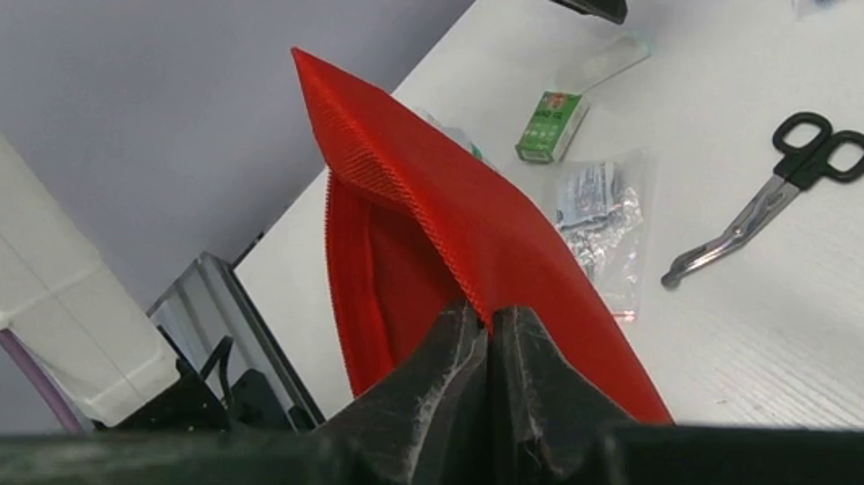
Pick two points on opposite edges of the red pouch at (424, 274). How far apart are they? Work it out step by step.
Actual size ≈ 6.7 cm
Opposite edges: (339, 330), (532, 203)
Size in pixels = sqrt((532 - 339)^2 + (330 - 203)^2) = 231 px
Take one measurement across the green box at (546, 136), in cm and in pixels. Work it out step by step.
Actual size ≈ 6.1 cm
Opposite edges: (533, 162), (569, 94)
Size in pixels = sqrt((569 - 533)^2 + (162 - 94)^2) = 77 px
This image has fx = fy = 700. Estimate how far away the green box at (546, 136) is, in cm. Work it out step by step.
Distance = focal length * actual size / size in pixels = 700 * 6.1 / 77 = 55.5 cm
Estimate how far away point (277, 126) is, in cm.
70.3
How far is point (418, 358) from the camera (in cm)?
10.9
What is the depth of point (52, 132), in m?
0.590
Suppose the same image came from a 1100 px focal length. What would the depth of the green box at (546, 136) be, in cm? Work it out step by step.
Distance = focal length * actual size / size in pixels = 1100 * 6.1 / 77 = 87.1 cm
